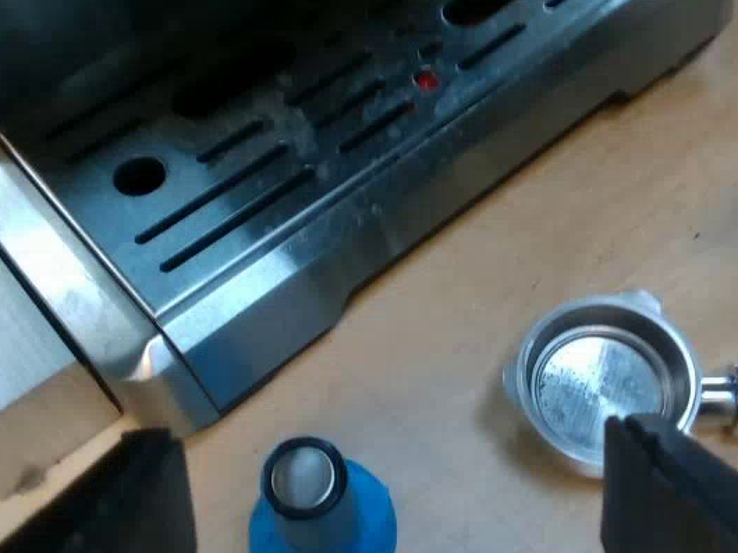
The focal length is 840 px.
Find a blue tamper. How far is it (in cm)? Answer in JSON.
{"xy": [322, 527], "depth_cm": 24.0}
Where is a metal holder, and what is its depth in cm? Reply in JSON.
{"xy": [603, 385], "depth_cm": 30.0}
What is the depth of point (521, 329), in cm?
33.6
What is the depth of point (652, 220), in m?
0.36
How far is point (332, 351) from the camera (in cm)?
33.4
